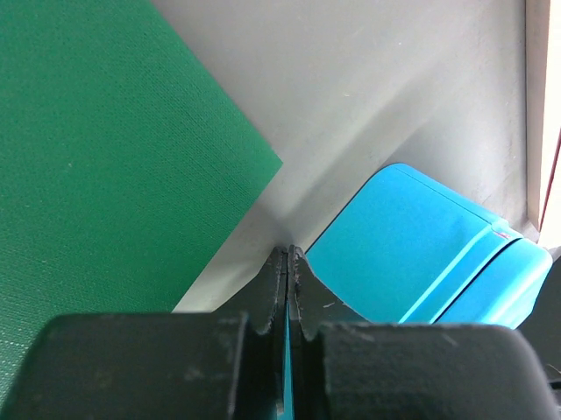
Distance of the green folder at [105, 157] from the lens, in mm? 79 mm, roughly.
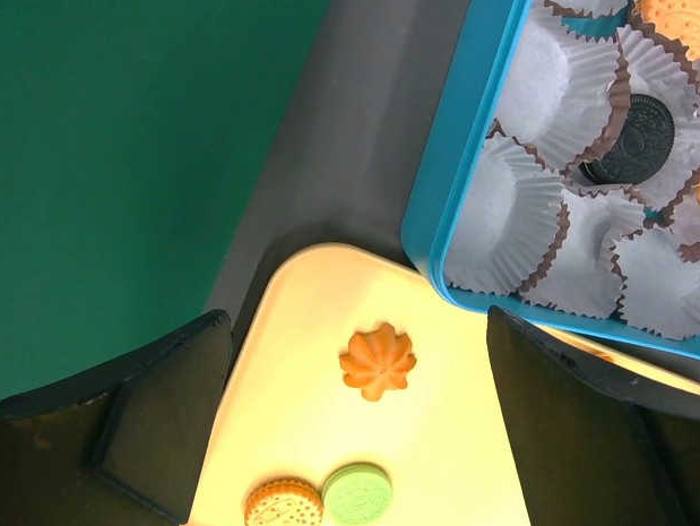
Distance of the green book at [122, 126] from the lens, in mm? 182 mm, roughly.
